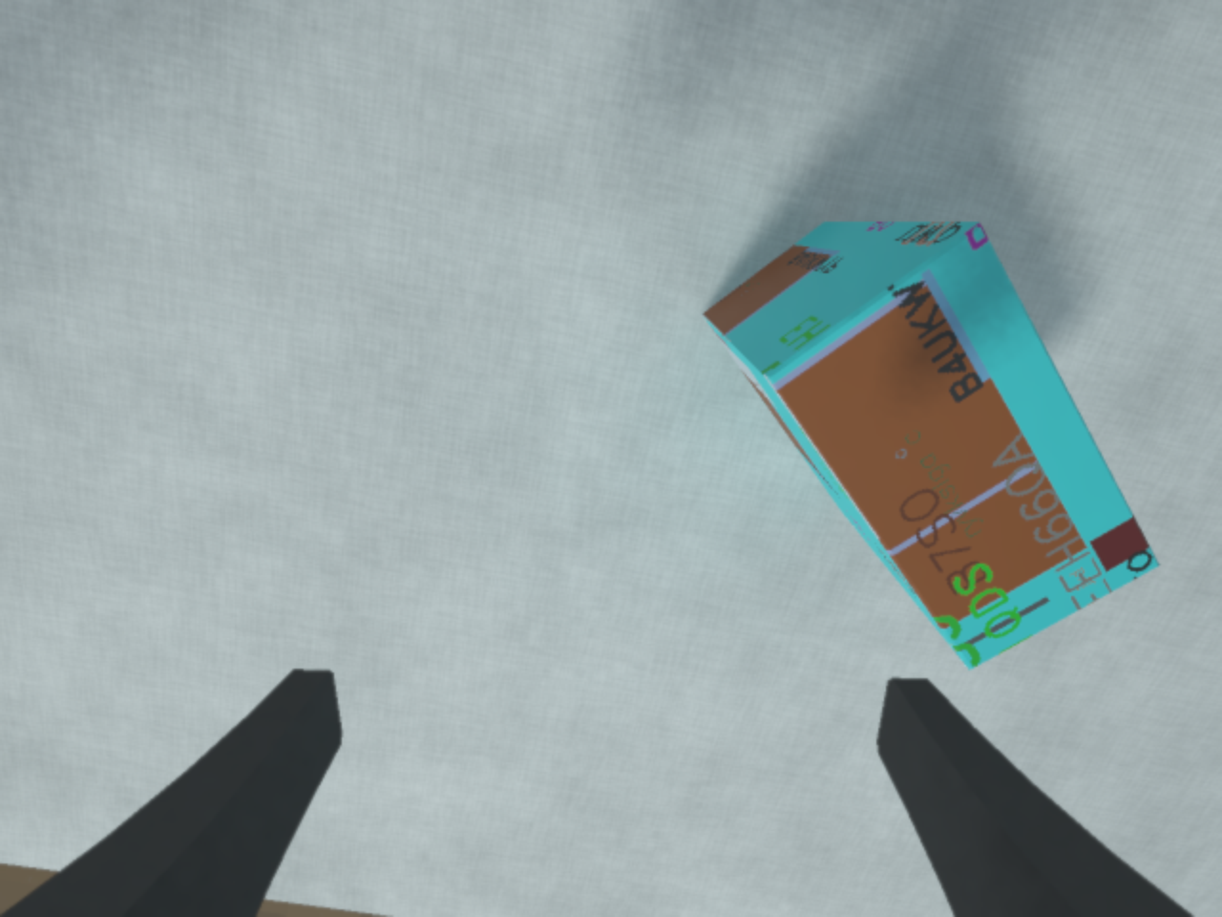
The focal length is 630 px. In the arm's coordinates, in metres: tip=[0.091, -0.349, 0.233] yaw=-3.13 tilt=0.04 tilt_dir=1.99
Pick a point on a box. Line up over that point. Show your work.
Box: at (936, 425)
Going straight down, the gripper lands at: (607, 403)
Offset right in the image ≈ 0.066 m
Offset up in the image ≈ 0.022 m, after correcting for the viewing angle (in raw pixels, the point is below the landing spot)
Image right, in the arm's axes = (cos(yaw), sin(yaw)) = (cos(-3.13), sin(-3.13)) = (-1.000, -0.012)
Image up, in the arm's axes = (-sin(yaw), cos(yaw)) = (0.012, -1.000)
Move = offset right × image right + offset up × image up = 0.066 × (-1.000, -0.012) + 0.022 × (0.012, -1.000) = (-0.066, -0.023) m
Goal = tip + move = (0.091, -0.349) + (-0.066, -0.023) = (0.025, -0.372) m
Distance to move = √((-0.066)² + (-0.023)²) = 0.070 m
Lined up before the move (within 0.02 m)? 0.070 ≥ 0.02, so no
